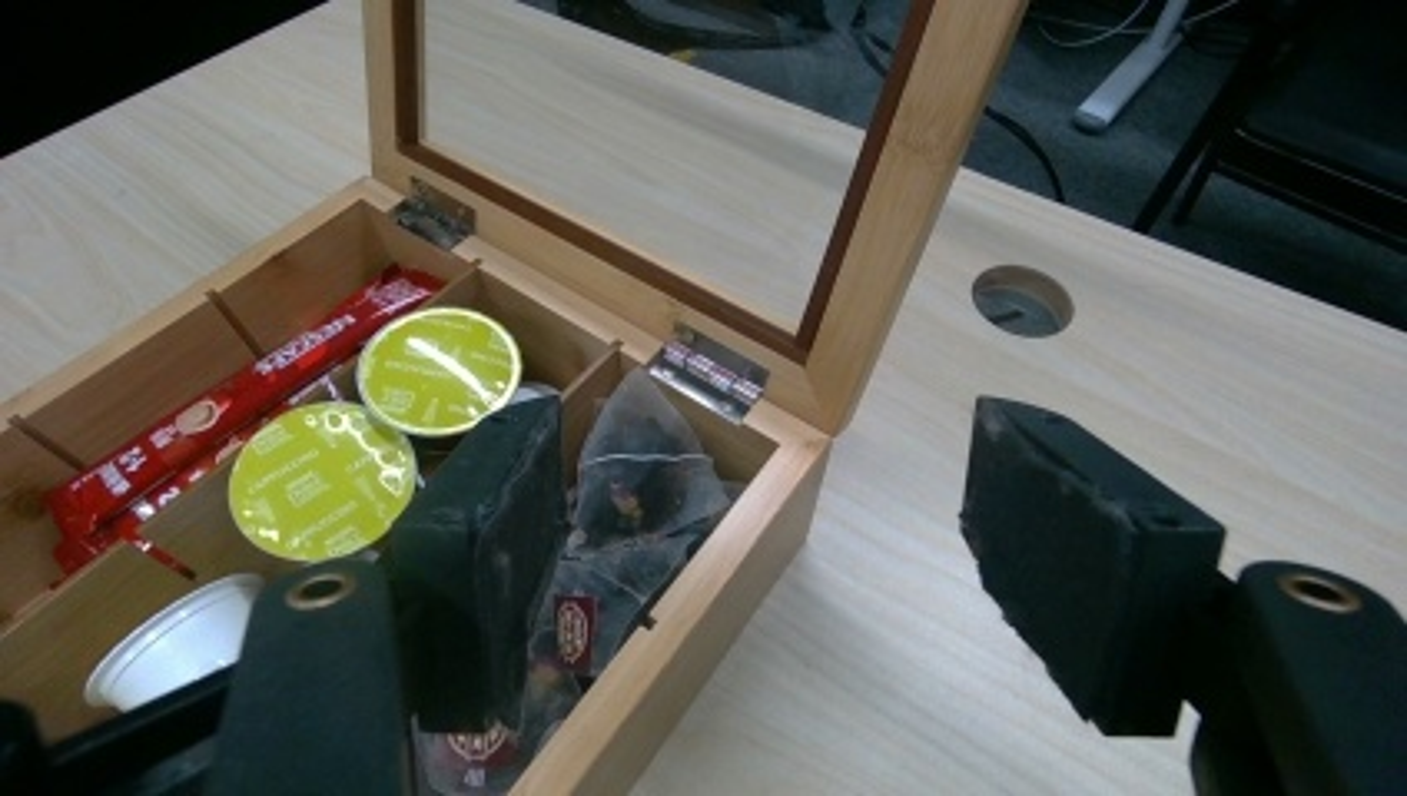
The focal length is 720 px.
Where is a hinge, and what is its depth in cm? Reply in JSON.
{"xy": [695, 363], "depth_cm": 24.5}
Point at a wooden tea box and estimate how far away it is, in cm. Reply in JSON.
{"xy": [632, 276], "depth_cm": 25.0}
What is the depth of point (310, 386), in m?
0.27
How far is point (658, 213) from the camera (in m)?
0.24
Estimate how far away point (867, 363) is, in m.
0.22
